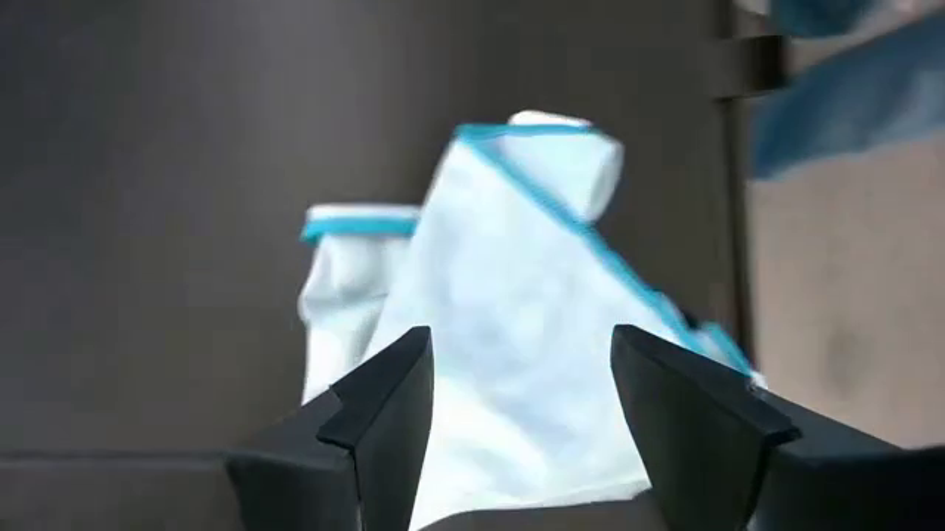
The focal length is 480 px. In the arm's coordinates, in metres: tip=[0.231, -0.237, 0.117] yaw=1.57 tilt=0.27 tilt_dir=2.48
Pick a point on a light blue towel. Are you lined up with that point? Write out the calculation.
Light blue towel: pixel (516, 339)
Where the gripper would land: (467, 291)
Offset right in the image ≈ 0.019 m
Offset up in the image ≈ -0.020 m
Image right, in the arm's axes = (cos(yaw), sin(yaw)) = (cos(1.57), sin(1.57)) = (0.001, 1.000)
Image up, in the arm's axes = (-sin(yaw), cos(yaw)) = (-1.000, 0.001)
Move = offset right × image right + offset up × image up = 0.019 × (0.001, 1.000) + (-0.020) × (-1.000, 0.001) = (0.020, 0.019) m
New position = tip + move = (0.231, -0.237) + (0.020, 0.019) = (0.251, -0.218) m
Length of the move = √(0.020² + 0.019²) = 0.028 m
Lined up (within 0.02 m)? 0.028 ≥ 0.02, so no
